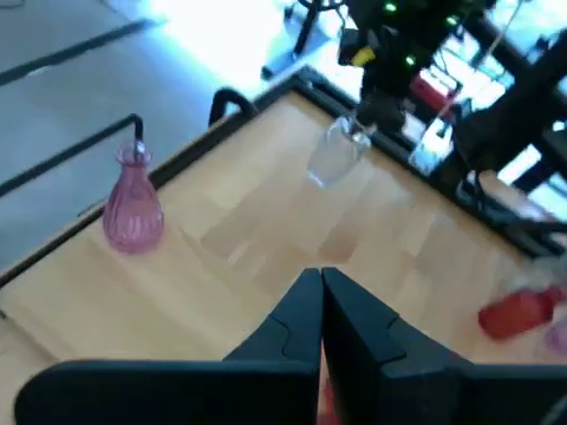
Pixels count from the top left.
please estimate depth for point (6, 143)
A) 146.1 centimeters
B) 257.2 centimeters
A) 146.1 centimeters
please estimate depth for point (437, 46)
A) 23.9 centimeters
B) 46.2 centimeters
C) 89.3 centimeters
B) 46.2 centimeters
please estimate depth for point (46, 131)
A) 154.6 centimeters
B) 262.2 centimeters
A) 154.6 centimeters
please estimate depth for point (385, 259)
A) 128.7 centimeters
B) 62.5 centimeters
B) 62.5 centimeters
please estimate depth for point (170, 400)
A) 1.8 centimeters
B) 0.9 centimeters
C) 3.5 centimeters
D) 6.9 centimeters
C) 3.5 centimeters
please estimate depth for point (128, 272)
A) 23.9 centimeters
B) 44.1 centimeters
B) 44.1 centimeters
